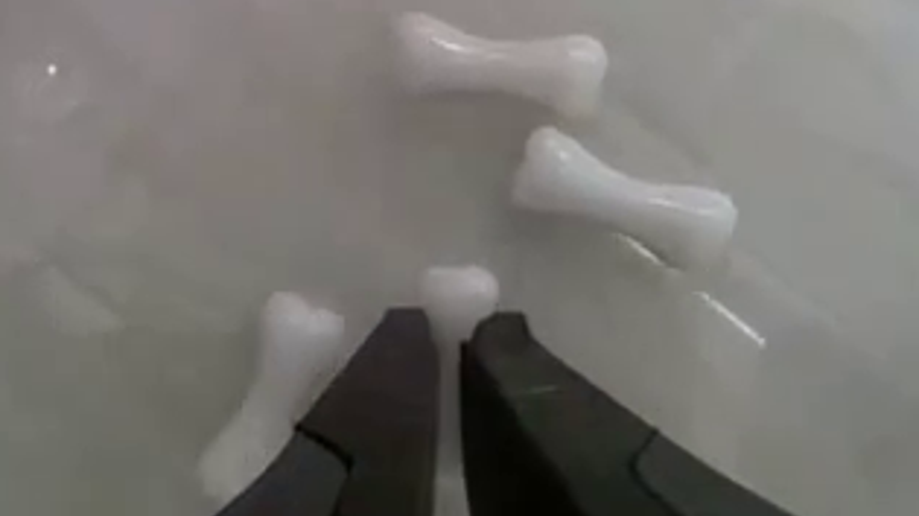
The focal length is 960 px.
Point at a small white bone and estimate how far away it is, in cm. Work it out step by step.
Position in the image: (450, 62)
Edge pixels: (398, 54), (601, 79)
Apparent size = √((601 − 398)² + (79 − 54)²) = 205 px
Real size ≈ 2.5 cm
Distance = focal length × real size / apparent size = 960 × 2.5 / 205 = 11.7 cm
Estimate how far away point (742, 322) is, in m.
0.112
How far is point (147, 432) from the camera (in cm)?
11.8
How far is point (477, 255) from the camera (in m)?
0.116
